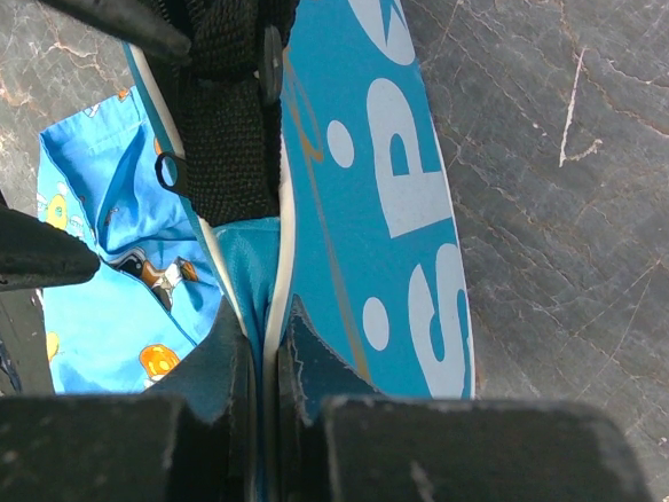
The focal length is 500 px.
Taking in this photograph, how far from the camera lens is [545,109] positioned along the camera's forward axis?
309 mm

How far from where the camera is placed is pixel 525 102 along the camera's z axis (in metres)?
0.310

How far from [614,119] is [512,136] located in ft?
0.177

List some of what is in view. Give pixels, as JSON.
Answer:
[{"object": "blue SPORT cover", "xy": [386, 178]}]

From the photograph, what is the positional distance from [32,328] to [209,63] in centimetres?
38.1

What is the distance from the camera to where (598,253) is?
307mm

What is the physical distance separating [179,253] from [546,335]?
0.793ft

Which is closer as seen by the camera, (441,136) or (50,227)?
(50,227)

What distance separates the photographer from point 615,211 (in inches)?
12.00

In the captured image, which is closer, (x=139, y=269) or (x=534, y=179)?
(x=534, y=179)

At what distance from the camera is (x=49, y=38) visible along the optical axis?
1.205 ft

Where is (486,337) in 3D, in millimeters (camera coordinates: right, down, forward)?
(93, 54, 320)

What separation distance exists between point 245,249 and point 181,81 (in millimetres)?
36

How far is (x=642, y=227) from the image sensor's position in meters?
0.303

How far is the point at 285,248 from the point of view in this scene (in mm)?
102

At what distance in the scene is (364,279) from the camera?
0.178 m

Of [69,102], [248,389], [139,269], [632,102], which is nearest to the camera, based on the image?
[248,389]

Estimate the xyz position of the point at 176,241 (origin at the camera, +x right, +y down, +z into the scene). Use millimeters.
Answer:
(-112, -7, 341)
